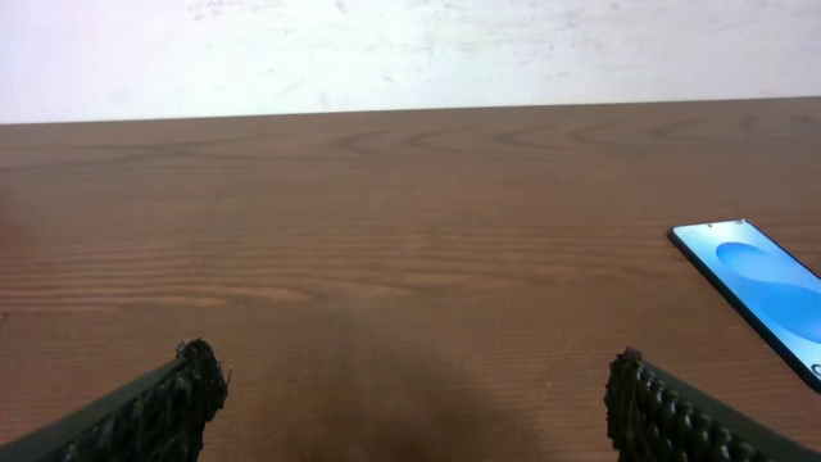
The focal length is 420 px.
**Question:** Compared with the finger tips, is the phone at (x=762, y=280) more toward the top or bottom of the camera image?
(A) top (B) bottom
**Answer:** (A) top

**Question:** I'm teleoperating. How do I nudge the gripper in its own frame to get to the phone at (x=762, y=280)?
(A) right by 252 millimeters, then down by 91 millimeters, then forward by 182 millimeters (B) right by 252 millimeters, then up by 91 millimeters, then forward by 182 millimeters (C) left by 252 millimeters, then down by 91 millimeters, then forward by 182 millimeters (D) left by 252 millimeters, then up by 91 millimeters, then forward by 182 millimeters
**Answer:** (A) right by 252 millimeters, then down by 91 millimeters, then forward by 182 millimeters

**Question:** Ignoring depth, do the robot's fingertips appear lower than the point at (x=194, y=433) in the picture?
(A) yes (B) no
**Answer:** (B) no

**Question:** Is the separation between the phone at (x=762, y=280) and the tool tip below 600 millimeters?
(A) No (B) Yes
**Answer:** (B) Yes

